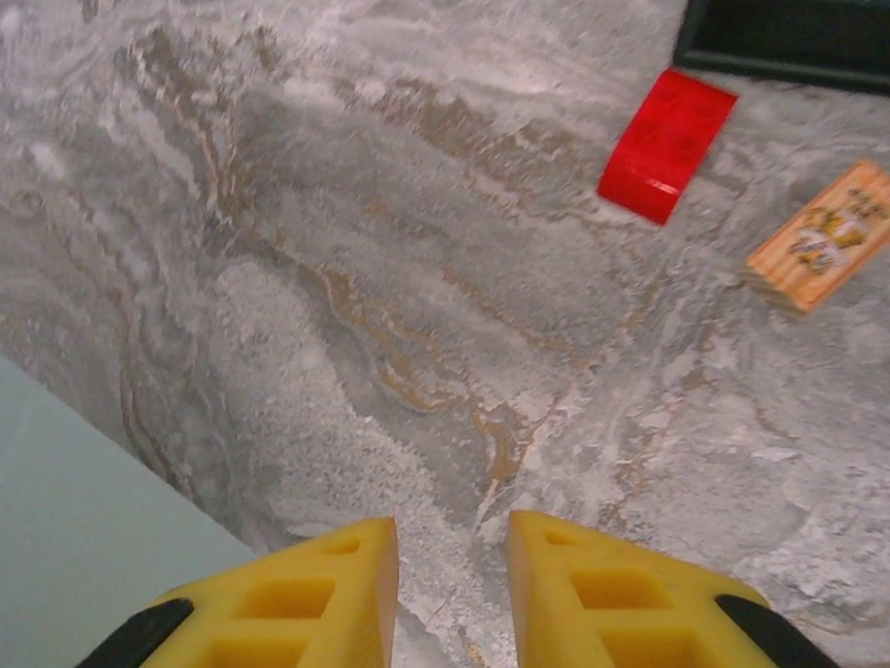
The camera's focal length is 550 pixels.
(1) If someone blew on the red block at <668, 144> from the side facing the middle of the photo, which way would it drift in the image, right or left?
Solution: right
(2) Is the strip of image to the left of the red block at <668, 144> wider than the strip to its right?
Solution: yes
